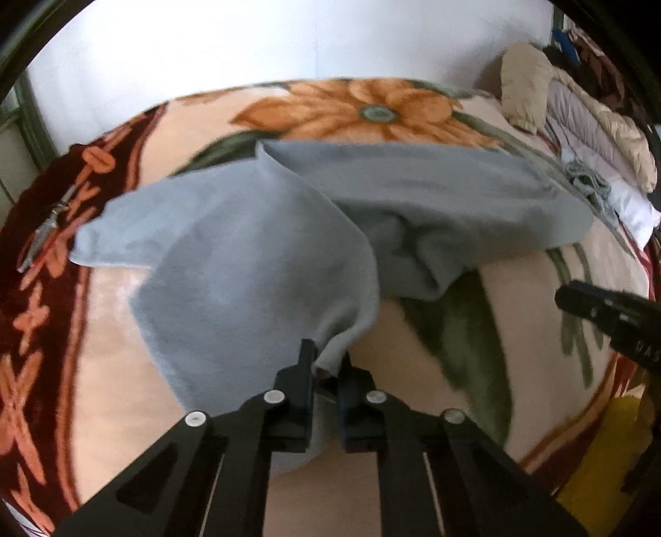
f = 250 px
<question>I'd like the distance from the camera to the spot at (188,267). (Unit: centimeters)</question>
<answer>approximately 15.5 centimeters</answer>
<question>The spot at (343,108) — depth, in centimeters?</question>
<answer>approximately 38.3 centimeters</answer>
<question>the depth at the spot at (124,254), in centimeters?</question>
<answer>approximately 19.3 centimeters</answer>
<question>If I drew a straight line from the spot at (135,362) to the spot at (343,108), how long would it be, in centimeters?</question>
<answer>approximately 47.9 centimeters</answer>
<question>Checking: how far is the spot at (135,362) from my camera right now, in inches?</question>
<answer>approximately 5.2 inches</answer>
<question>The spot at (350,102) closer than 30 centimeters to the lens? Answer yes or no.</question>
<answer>no</answer>
